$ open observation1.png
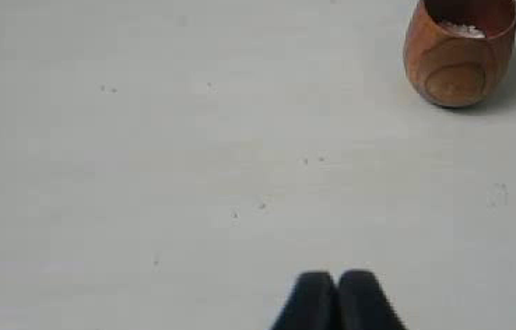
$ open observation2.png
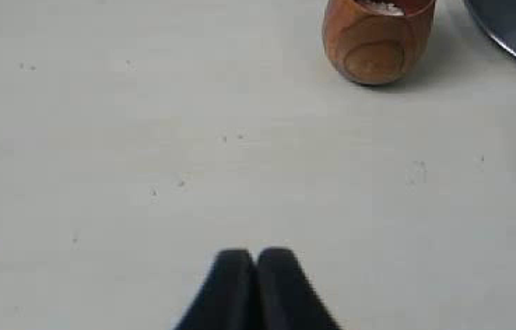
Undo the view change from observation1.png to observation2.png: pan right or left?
Left
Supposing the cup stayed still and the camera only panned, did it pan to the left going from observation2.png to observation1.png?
Yes
